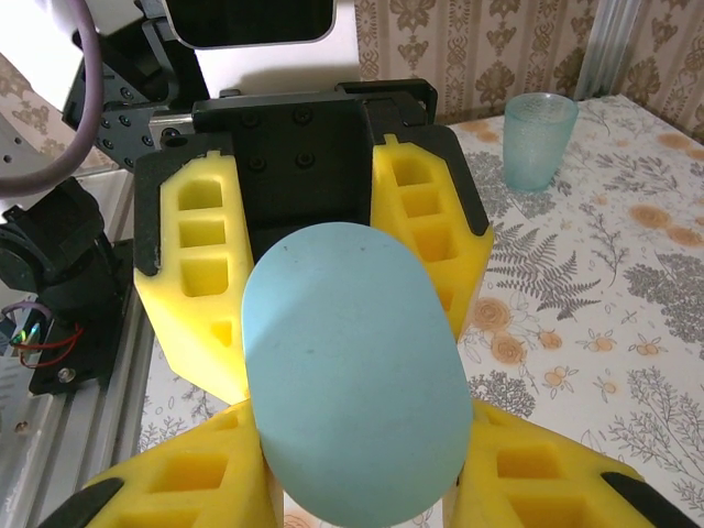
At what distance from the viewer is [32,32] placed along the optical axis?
0.201m

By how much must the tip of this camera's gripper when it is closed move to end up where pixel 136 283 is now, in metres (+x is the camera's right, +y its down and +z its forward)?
(-0.050, -0.031, 0.002)

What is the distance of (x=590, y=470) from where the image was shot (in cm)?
6.3

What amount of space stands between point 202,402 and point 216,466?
0.332 meters

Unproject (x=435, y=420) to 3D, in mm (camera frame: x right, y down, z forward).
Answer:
(14, 27, 74)

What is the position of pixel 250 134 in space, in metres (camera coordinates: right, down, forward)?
(-0.032, -0.039, 0.130)

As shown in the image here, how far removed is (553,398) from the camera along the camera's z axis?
340mm

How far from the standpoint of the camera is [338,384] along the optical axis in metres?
0.075

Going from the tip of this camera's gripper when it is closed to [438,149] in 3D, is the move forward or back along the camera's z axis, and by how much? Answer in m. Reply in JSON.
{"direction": "forward", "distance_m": 0.030}

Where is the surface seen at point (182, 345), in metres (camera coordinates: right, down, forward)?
(-0.038, 0.018, 0.094)

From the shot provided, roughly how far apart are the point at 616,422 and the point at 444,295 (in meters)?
0.306

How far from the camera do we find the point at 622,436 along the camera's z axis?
31.5 centimetres

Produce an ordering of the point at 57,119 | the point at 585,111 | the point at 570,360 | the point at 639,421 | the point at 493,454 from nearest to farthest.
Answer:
the point at 493,454 < the point at 639,421 < the point at 570,360 < the point at 57,119 < the point at 585,111

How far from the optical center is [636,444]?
30.9 centimetres

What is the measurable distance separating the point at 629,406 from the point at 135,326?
0.452 meters

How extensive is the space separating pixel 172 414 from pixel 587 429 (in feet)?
1.095

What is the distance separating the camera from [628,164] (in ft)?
1.809

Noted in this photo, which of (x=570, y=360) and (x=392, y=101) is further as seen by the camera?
(x=570, y=360)

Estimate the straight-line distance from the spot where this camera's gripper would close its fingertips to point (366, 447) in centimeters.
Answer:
2.3

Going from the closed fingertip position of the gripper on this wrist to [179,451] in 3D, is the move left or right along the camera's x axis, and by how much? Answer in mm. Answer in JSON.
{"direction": "left", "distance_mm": 30}

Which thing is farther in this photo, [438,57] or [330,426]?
[438,57]

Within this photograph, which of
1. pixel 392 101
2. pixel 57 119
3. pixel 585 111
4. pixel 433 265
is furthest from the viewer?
pixel 585 111

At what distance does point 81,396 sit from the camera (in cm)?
38.4

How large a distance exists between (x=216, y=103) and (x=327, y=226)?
64 mm

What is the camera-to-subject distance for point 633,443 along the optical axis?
310 mm

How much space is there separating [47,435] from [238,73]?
37.3 centimetres

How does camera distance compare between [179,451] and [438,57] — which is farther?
[438,57]
